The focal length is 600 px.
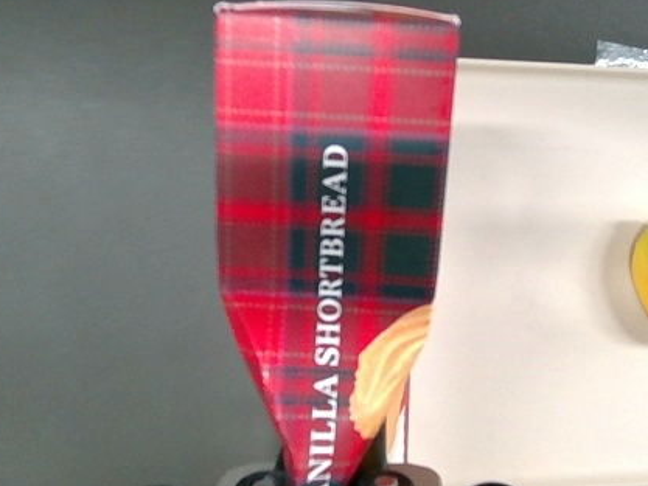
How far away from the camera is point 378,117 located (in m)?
0.098

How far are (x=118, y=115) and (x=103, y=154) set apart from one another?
0.89 inches

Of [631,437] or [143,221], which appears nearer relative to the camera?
[143,221]

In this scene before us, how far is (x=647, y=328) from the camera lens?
14.34 inches

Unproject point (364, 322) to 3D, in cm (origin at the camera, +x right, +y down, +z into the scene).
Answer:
(0.7, 1.4, 10.8)

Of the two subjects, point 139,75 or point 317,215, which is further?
point 139,75

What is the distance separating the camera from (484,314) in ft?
1.174

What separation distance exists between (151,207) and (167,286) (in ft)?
0.148

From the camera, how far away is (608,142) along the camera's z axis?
1.132 ft

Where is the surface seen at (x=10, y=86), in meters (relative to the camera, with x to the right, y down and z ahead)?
(-0.162, -0.082, 0.327)

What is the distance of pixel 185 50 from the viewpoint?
328mm

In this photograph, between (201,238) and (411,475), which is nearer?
(411,475)

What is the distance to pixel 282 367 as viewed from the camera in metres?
0.110

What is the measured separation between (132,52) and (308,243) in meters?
0.264

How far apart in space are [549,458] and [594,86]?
9.20 inches

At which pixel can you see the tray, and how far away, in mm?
[561, 384], 367 mm

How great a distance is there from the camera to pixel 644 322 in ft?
1.192

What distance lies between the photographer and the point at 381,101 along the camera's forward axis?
97mm
